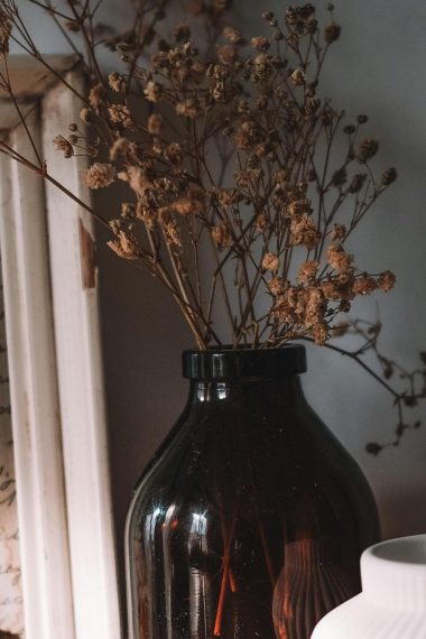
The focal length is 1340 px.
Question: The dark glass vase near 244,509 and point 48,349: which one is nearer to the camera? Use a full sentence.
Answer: Of point 48,349 and the dark glass vase near 244,509, the one nearer the lens is the dark glass vase near 244,509.

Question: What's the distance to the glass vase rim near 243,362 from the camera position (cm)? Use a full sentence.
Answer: The photo places the glass vase rim near 243,362 at a depth of 78.0 centimeters.

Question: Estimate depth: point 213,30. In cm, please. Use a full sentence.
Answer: The range from the camera to point 213,30 is 92.3 centimeters.

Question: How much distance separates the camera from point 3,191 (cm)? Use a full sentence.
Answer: The estimated depth of point 3,191 from the camera is 88.7 centimeters.

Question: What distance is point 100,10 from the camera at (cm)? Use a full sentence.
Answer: Point 100,10 has a depth from the camera of 90.5 centimeters.

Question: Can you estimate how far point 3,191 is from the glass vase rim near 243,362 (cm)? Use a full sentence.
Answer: A straight line from the glass vase rim near 243,362 to point 3,191 would be 22.0 centimeters long.

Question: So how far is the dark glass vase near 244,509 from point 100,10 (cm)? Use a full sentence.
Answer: The actual distance between the dark glass vase near 244,509 and point 100,10 is close to 36.2 centimeters.

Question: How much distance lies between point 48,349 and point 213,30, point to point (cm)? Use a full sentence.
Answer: In the real scene, point 48,349 and point 213,30 are separated by 24.9 centimeters, point to point.

